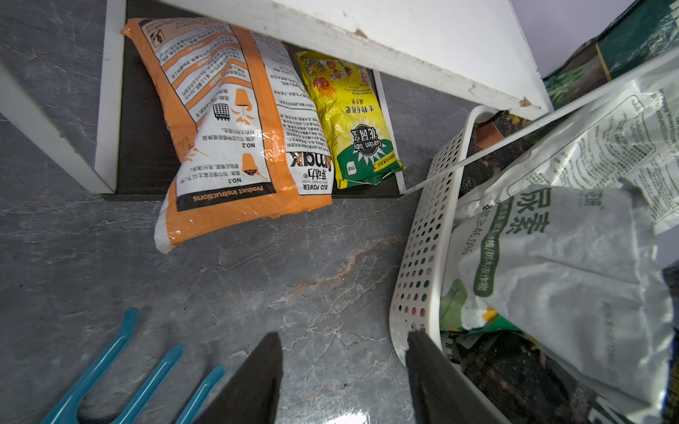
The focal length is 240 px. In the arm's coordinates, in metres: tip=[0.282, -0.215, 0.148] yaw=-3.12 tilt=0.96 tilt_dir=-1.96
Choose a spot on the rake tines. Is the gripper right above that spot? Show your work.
Rake tines: at (156, 378)
Spot straight below the gripper: (265, 326)
Offset right in the picture ≈ -0.071 m
Offset up in the picture ≈ -0.027 m
Picture right, in the arm's axes = (cos(yaw), sin(yaw)) = (cos(-3.12), sin(-3.12)) = (-1.000, -0.022)
Picture up, in the arm's axes = (-sin(yaw), cos(yaw)) = (0.022, -1.000)
Move = offset right × picture right + offset up × picture up = -0.071 × (-1.000, -0.022) + (-0.027) × (0.022, -1.000) = (0.070, 0.029) m
New position = tip + move = (0.282, -0.215) + (0.070, 0.029) = (0.352, -0.186) m
Distance to move = √(0.070² + 0.029²) = 0.076 m
Lined up (within 0.02 m)? 0.076 ≥ 0.02, so no
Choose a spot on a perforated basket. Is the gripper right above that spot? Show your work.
Perforated basket: at (423, 257)
Spot straight below the gripper: (265, 326)
Offset right in the picture ≈ 0.134 m
Offset up in the picture ≈ 0.057 m
Picture right, in the arm's axes = (cos(yaw), sin(yaw)) = (cos(-3.12), sin(-3.12)) = (-1.000, -0.022)
Picture up, in the arm's axes = (-sin(yaw), cos(yaw)) = (0.022, -1.000)
Move = offset right × picture right + offset up × picture up = 0.134 × (-1.000, -0.022) + 0.057 × (0.022, -1.000) = (-0.133, -0.060) m
New position = tip + move = (0.282, -0.215) + (-0.133, -0.060) = (0.149, -0.275) m
Distance to move = √((-0.133)² + (-0.060)²) = 0.146 m
Lined up (within 0.02 m)? 0.146 ≥ 0.02, so no
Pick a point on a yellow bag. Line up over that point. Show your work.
Yellow bag: at (353, 121)
Spot straight below the gripper: (265, 326)
Offset right in the picture ≈ 0.062 m
Offset up in the picture ≈ 0.194 m
Picture right, in the arm's axes = (cos(yaw), sin(yaw)) = (cos(-3.12), sin(-3.12)) = (-1.000, -0.022)
Picture up, in the arm's axes = (-sin(yaw), cos(yaw)) = (0.022, -1.000)
Move = offset right × picture right + offset up × picture up = 0.062 × (-1.000, -0.022) + 0.194 × (0.022, -1.000) = (-0.058, -0.195) m
New position = tip + move = (0.282, -0.215) + (-0.058, -0.195) = (0.224, -0.410) m
Distance to move = √((-0.058)² + (-0.195)²) = 0.203 m
Already lined up (within 0.02 m)? 0.203 ≥ 0.02, so no
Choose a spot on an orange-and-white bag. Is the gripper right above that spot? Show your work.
Orange-and-white bag: at (235, 140)
Spot straight below the gripper: (265, 326)
Offset right in the picture ≈ -0.050 m
Offset up in the picture ≈ 0.112 m
Picture right, in the arm's axes = (cos(yaw), sin(yaw)) = (cos(-3.12), sin(-3.12)) = (-1.000, -0.022)
Picture up, in the arm's axes = (-sin(yaw), cos(yaw)) = (0.022, -1.000)
Move = offset right × picture right + offset up × picture up = -0.050 × (-1.000, -0.022) + 0.112 × (0.022, -1.000) = (0.052, -0.111) m
New position = tip + move = (0.282, -0.215) + (0.052, -0.111) = (0.334, -0.326) m
Distance to move = √(0.052² + (-0.111)²) = 0.123 m
Lined up (within 0.02 m)? 0.123 ≥ 0.02, so no
